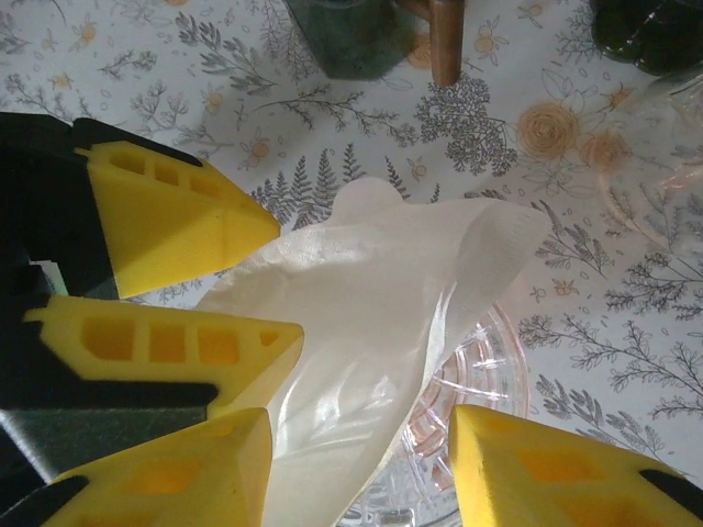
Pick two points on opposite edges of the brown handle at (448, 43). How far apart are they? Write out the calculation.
True size ≈ 1.8 cm
Opposite edges: (431, 43), (461, 43)
Apparent size = 461 - 431 = 30 px
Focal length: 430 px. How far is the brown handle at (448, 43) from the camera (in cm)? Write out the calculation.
Depth = focal length × true size / apparent size = 430 × 1.8 / 30 = 25.8 cm
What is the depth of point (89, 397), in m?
0.08
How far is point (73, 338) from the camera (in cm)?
8.2
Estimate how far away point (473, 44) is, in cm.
31.1
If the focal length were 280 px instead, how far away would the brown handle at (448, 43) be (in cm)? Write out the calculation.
Depth = focal length × true size / apparent size = 280 × 1.8 / 30 = 16.8 cm
